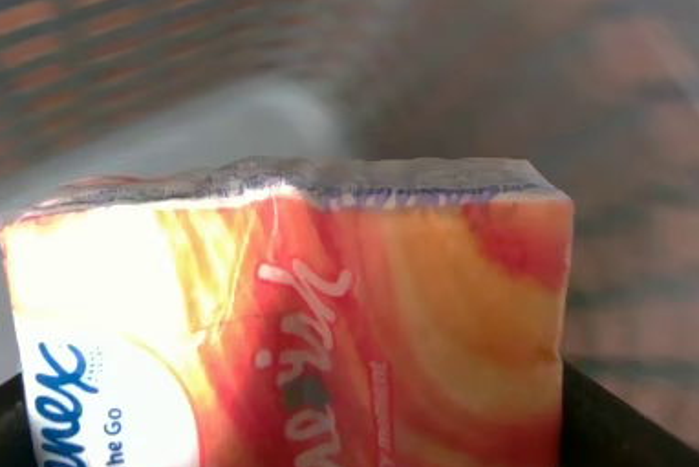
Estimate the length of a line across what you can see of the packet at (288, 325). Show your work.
Real size ≈ 5.9 cm
Edge pixels: (15, 325), (560, 325)
Size in pixels = 560 - 15 = 545 px
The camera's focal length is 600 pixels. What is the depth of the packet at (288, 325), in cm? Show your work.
Depth = focal length * real size / size in pixels = 600 * 5.9 / 545 = 6.5 cm
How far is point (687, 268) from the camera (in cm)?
22.6
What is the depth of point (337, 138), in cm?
38.8
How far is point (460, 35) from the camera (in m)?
0.27
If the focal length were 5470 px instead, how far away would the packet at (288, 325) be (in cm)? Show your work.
Depth = focal length * real size / size in pixels = 5470 * 5.9 / 545 = 59.2 cm
